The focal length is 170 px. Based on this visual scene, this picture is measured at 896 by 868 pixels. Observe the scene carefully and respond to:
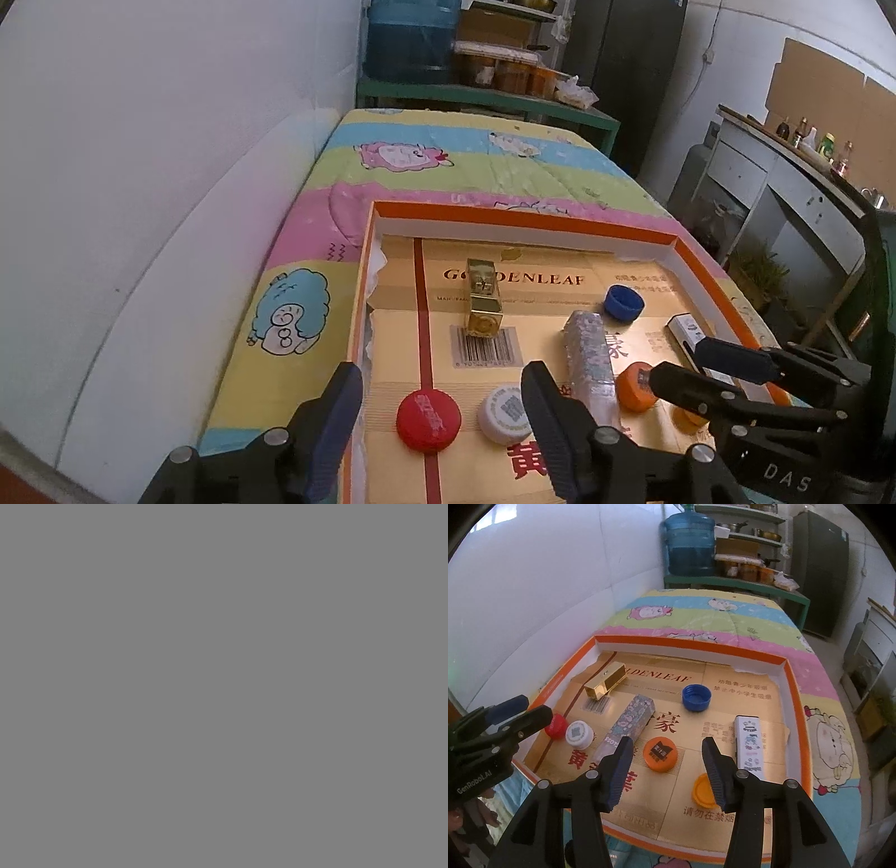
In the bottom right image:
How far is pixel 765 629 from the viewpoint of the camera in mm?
316

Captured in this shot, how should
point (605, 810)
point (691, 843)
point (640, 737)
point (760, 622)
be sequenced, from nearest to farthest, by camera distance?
point (605, 810), point (691, 843), point (640, 737), point (760, 622)

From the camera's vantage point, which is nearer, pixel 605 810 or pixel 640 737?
pixel 605 810

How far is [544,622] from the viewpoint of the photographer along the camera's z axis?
230 millimetres

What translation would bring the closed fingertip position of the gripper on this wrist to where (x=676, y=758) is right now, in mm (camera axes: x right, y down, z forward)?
(6, 17, 10)

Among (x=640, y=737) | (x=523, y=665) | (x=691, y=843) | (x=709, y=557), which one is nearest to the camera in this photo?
(x=691, y=843)

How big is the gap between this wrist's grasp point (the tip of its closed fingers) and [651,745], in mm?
22

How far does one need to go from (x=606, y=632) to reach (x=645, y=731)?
266 millimetres

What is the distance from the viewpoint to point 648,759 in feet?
0.45

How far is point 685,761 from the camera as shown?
0.472 ft

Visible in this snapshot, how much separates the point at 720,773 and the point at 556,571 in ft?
1.27

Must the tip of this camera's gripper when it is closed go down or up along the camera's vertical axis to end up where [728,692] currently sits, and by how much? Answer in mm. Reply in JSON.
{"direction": "up", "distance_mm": 40}

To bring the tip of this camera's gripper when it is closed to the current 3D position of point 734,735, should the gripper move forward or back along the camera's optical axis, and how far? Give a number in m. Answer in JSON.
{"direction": "forward", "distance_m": 0.023}

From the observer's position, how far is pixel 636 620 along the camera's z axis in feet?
1.19

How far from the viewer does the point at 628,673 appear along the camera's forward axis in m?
0.23

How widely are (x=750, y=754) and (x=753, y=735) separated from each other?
2.0 cm

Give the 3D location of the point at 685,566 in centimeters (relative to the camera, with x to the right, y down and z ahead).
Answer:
(8.6, -68.2, 71.8)

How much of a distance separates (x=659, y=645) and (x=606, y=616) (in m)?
0.27

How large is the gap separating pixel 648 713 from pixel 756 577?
3.166ft

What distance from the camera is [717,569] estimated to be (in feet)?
2.38

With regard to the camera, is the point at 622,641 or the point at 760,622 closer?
the point at 622,641

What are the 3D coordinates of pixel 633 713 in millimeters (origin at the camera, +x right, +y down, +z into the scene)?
(-32, 17, 157)

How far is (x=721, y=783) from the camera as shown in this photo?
72 millimetres

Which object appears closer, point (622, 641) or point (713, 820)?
point (713, 820)

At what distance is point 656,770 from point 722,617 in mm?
348

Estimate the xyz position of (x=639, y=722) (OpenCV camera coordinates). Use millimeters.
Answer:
(-27, 25, 156)

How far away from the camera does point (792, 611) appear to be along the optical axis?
4.806 ft
